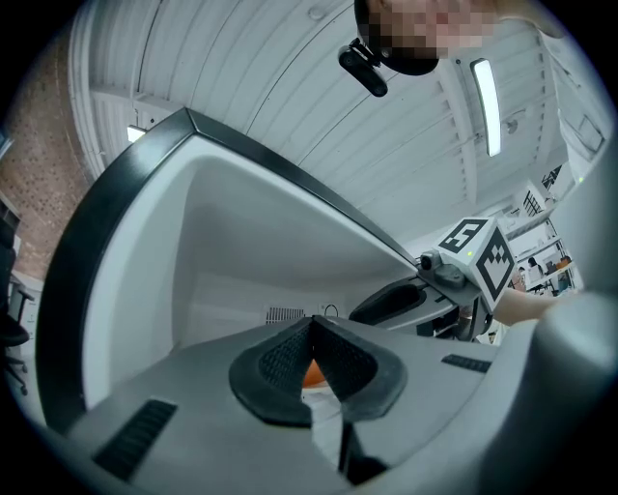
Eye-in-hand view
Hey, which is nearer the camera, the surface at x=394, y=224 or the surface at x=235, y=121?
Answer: The surface at x=235, y=121.
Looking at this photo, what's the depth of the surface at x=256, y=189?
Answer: Roughly 0.08 m from the viewpoint.
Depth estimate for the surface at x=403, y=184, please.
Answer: Close to 1.92 m.
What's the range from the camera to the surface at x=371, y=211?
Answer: That's 2.54 m.
